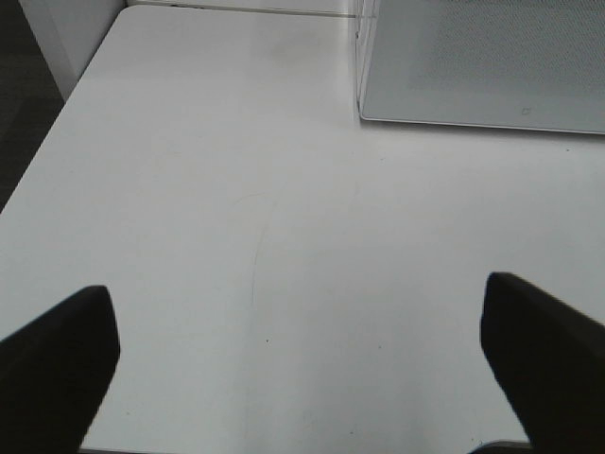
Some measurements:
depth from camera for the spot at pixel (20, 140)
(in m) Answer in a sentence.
From the viewpoint of this photo, the spot at pixel (20, 140) is 1.500 m away.

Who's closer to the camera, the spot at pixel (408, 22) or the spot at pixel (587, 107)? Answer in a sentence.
In the comparison between the spot at pixel (408, 22) and the spot at pixel (587, 107), the closer to the camera is the spot at pixel (408, 22).

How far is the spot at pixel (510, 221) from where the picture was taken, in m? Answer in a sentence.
The depth of the spot at pixel (510, 221) is 0.464 m.

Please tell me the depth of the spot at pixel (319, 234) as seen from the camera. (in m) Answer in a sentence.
As far as I can tell, the spot at pixel (319, 234) is 0.451 m from the camera.

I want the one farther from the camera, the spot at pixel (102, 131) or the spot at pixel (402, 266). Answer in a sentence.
Between the spot at pixel (102, 131) and the spot at pixel (402, 266), the one lying at greater depth is the spot at pixel (102, 131).

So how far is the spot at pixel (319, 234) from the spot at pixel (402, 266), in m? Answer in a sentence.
The real-world distance between the spot at pixel (319, 234) and the spot at pixel (402, 266) is approximately 0.084 m.

